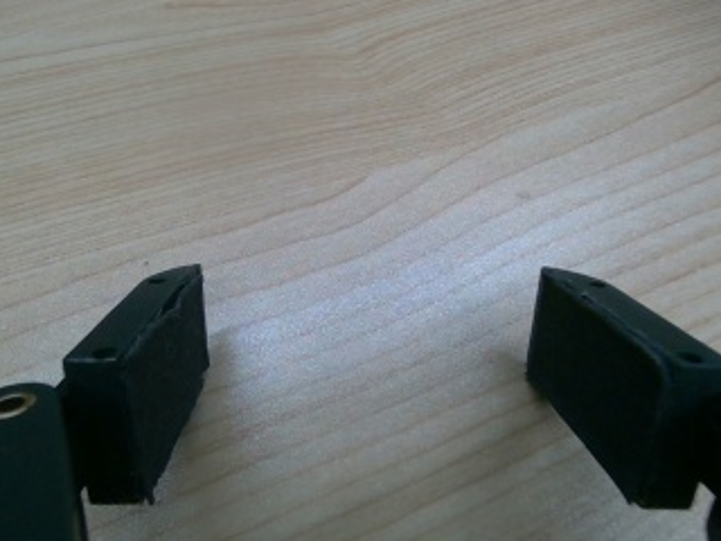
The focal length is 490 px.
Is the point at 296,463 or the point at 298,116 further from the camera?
the point at 298,116

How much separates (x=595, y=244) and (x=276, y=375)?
8.6cm

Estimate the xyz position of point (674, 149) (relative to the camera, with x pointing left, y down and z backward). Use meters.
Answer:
(-0.089, -0.034, -0.146)

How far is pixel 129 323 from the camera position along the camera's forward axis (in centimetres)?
6.7

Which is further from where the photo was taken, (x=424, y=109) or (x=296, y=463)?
(x=424, y=109)

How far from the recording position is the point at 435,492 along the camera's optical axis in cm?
9.7

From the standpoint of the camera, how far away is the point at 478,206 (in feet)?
0.43

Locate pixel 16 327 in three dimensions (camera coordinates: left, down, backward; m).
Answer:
(0.079, 0.013, -0.106)

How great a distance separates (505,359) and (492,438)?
18mm

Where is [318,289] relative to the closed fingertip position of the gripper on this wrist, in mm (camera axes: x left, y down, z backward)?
(10, -3, -3)

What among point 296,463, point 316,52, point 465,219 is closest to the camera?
point 296,463

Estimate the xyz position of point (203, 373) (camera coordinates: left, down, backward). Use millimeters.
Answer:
(34, 22, -102)

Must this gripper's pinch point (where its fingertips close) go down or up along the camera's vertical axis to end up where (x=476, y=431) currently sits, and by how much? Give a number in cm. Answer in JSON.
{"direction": "down", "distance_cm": 2.6}

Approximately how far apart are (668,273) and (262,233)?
100 mm

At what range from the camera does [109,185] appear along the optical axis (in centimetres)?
12.6

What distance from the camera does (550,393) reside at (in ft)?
0.32

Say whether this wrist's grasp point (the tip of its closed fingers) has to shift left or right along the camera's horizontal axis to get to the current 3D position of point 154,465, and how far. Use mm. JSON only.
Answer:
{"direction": "left", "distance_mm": 29}

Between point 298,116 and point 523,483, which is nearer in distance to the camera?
point 523,483

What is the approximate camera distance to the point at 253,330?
0.361 ft

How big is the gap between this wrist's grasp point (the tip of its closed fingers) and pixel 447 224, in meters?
0.03

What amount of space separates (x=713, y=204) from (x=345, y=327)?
0.10 meters

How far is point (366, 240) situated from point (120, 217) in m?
0.06

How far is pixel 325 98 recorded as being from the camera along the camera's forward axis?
0.15 meters

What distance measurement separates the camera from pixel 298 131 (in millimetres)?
140

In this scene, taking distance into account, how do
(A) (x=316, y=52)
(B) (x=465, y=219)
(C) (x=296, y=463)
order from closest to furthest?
(C) (x=296, y=463), (B) (x=465, y=219), (A) (x=316, y=52)

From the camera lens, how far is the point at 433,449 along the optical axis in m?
0.10

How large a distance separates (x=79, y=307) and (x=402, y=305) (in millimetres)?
76
